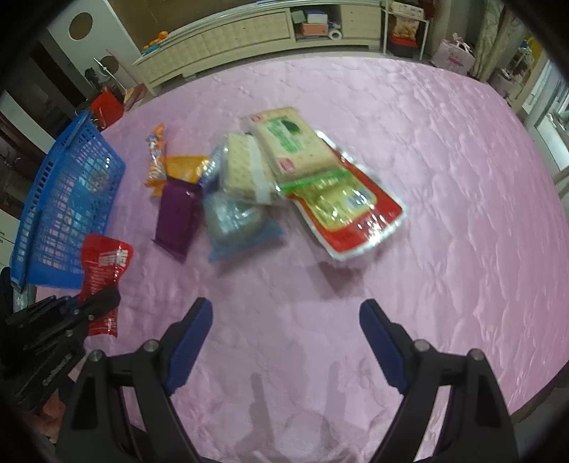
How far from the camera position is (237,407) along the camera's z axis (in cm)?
14.8

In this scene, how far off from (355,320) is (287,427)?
113 millimetres

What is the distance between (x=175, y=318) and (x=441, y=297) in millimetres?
245

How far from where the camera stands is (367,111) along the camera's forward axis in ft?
0.73

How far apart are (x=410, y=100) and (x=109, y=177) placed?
0.46m

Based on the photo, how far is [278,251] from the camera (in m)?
0.19

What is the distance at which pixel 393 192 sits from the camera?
0.18 meters

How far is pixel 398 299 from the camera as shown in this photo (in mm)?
157

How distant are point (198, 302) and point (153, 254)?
14.8cm

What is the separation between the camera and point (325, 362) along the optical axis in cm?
15.2

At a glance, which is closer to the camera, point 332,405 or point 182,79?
point 332,405

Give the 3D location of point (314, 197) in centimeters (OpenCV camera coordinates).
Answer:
(2.5, -3.9, 18.5)

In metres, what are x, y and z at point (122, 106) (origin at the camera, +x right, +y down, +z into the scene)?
(-1.417, -1.176, 1.203)

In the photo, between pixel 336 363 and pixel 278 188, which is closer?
pixel 336 363

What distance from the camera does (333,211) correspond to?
0.587 ft

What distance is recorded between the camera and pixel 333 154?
7.54 inches

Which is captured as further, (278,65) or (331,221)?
(278,65)
